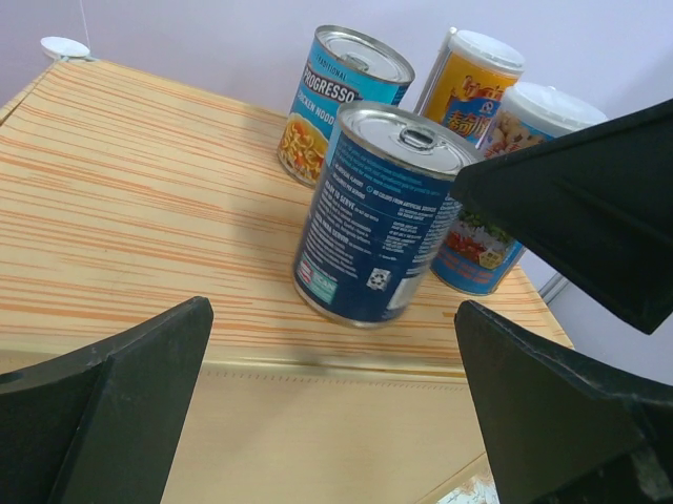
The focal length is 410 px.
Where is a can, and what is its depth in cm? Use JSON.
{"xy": [382, 212], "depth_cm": 20.3}
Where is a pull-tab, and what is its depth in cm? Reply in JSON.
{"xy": [419, 139], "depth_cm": 22.9}
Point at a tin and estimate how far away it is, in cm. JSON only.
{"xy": [475, 67], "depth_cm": 31.5}
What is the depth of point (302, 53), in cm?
48.5
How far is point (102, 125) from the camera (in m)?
0.30
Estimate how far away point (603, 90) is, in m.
0.63
